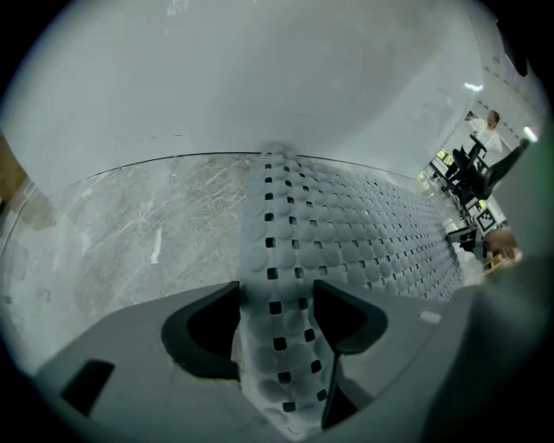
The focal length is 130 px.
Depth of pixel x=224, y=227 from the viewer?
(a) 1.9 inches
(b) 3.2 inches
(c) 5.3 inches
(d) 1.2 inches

(c) 5.3 inches

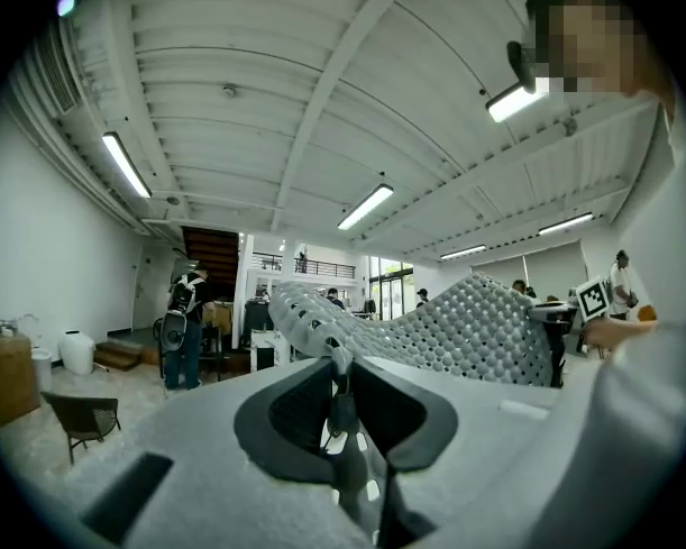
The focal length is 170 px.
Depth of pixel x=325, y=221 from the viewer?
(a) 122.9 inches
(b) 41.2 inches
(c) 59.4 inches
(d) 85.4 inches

(a) 122.9 inches

